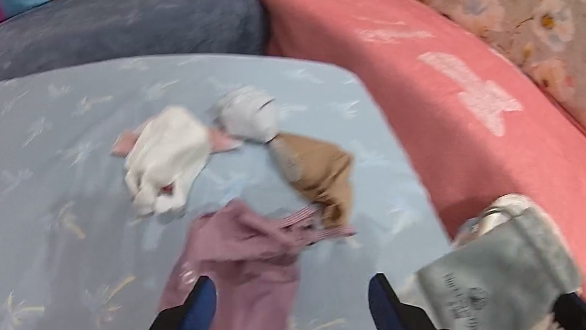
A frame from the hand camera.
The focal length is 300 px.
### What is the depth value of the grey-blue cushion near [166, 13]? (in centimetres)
Approximately 50.9 centimetres

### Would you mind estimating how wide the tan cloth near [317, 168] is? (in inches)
Approximately 2.4 inches

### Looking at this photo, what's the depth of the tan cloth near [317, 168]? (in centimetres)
Approximately 27.6 centimetres

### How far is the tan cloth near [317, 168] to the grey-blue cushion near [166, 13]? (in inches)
Approximately 20.9 inches

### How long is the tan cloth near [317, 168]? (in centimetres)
Approximately 9.0 centimetres

